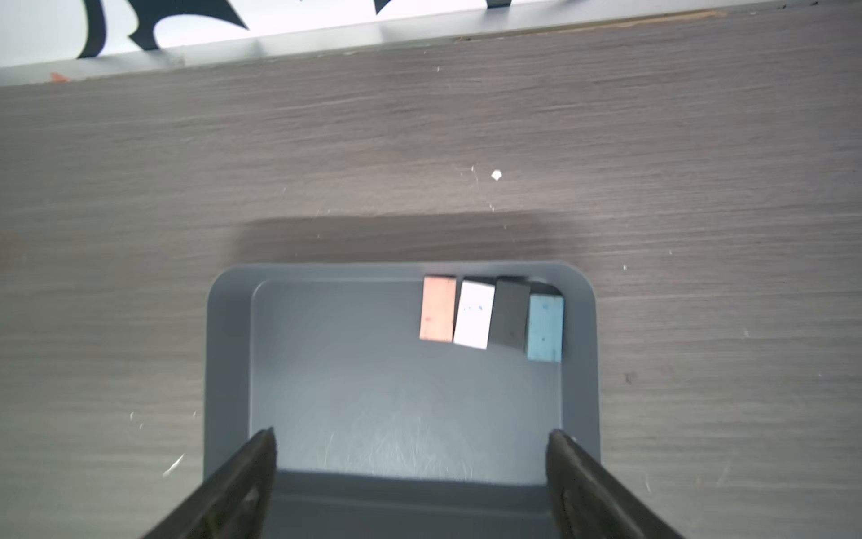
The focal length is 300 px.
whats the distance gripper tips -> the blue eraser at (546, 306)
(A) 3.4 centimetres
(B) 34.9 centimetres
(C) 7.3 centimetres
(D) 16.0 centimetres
D
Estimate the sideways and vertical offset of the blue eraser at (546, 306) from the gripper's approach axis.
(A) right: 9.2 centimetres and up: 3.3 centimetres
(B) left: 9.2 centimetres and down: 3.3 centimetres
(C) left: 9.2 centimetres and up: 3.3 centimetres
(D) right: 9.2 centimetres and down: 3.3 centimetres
D
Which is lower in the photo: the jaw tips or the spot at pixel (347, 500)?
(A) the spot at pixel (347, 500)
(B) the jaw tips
A
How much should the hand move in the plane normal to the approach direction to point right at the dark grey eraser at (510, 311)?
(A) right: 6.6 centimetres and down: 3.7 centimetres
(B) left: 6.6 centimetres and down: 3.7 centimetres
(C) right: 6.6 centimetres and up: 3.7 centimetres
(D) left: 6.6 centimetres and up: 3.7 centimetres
A
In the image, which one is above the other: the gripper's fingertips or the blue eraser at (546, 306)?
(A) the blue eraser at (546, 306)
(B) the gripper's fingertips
A
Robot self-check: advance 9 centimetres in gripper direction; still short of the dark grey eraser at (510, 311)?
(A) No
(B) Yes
B
